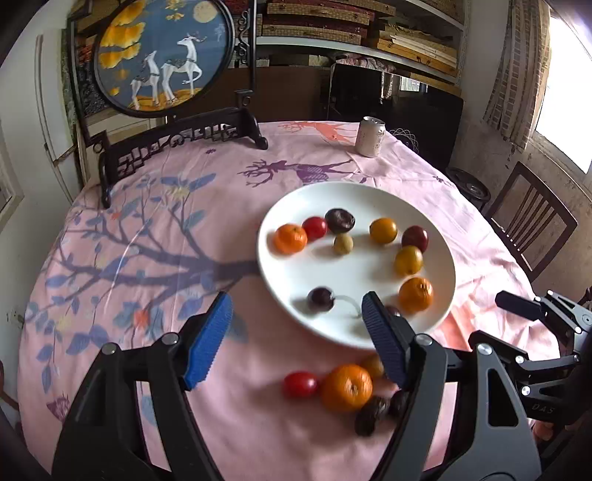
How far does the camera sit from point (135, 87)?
0.287m

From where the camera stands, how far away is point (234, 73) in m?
0.904

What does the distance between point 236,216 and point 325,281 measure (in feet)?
0.522

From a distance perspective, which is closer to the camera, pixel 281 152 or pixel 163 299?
pixel 163 299

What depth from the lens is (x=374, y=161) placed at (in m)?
0.486

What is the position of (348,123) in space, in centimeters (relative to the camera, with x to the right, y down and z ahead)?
(17.6, -37.4, 68.7)

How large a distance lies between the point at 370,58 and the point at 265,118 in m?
0.752

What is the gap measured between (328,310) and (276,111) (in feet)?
3.659

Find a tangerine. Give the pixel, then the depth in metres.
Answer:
(346, 387), 0.152 metres

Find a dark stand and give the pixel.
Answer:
[163,59]

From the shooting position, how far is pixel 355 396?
147mm

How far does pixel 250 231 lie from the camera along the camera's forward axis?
304mm

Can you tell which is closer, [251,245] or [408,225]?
[251,245]

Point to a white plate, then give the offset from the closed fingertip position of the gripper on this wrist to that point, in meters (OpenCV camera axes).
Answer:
(296, 281), offset (0.001, 0.018, 0.120)

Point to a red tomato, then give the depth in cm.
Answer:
[300,385], 15.9 cm

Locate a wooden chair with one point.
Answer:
(529,222)

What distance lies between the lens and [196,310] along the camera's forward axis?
0.729ft

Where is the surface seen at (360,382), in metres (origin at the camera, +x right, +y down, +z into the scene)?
(0.054, 0.124, 0.156)

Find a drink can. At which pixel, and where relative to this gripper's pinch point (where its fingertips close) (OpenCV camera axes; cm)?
[370, 137], offset (17.4, -26.1, 34.6)

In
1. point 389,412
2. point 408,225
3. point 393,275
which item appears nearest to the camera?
point 389,412

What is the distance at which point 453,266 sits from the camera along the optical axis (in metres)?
0.246

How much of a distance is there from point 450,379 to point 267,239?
23.2cm

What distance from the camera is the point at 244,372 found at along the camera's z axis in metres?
0.182
